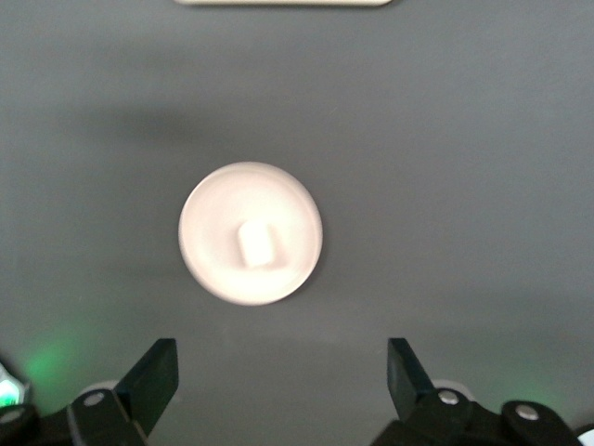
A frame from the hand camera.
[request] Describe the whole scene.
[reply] A round, pale dish-like object with a small, bright white piece at its middle sits on a plain grey surface. Two black gripper fingers reach in from the bottom corners, with a green glow at the lower left. The edge of another pale object shows at the top.
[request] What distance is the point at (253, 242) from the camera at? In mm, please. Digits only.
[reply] 478
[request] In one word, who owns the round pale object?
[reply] Unknown
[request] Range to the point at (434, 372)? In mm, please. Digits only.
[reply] 540
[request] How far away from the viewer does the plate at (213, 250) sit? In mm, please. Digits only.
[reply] 519
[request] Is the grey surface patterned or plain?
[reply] Plain, with no clear pattern
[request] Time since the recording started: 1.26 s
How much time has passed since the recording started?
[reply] 1.26 s
